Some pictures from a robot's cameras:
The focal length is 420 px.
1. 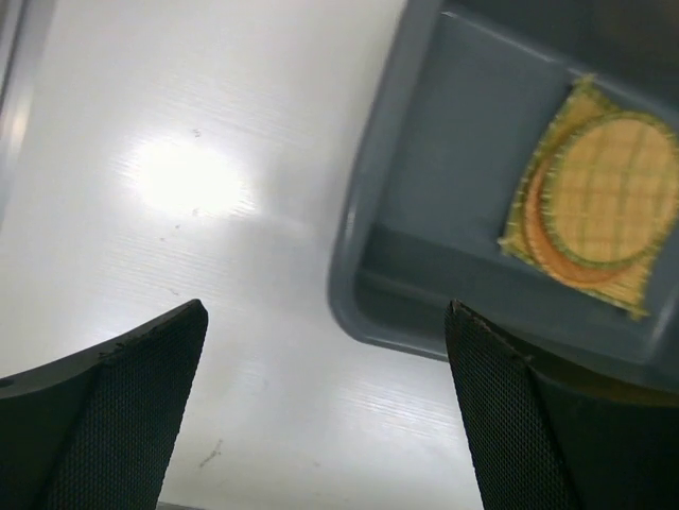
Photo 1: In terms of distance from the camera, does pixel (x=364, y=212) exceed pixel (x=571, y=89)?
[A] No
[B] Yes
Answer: A
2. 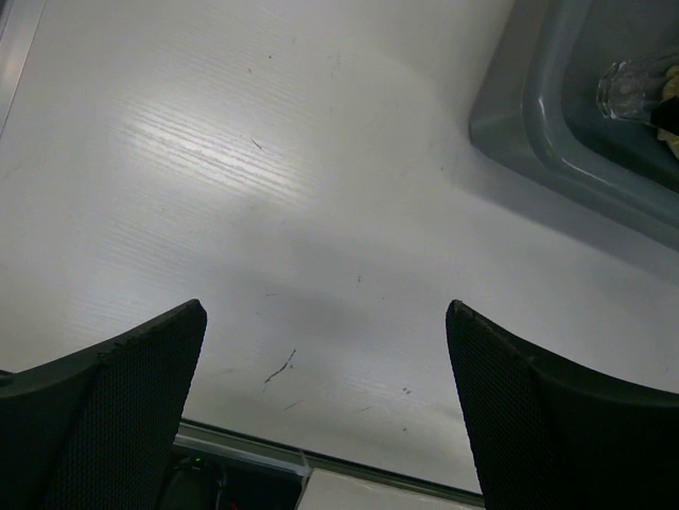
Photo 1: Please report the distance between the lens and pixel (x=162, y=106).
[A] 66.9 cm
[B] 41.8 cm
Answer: B
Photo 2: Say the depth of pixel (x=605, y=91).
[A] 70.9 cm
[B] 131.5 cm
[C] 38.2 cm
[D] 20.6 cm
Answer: C
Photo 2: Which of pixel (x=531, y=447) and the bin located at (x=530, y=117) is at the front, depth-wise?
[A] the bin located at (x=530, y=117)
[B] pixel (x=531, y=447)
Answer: B
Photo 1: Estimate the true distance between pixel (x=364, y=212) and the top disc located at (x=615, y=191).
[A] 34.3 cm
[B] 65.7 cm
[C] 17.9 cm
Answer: A
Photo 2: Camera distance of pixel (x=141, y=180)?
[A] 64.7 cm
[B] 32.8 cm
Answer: B
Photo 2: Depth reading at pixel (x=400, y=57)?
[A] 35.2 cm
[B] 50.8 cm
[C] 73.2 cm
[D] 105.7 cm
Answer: A
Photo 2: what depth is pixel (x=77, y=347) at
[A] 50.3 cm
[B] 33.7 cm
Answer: B
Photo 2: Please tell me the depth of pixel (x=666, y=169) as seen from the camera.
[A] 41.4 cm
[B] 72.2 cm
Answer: A
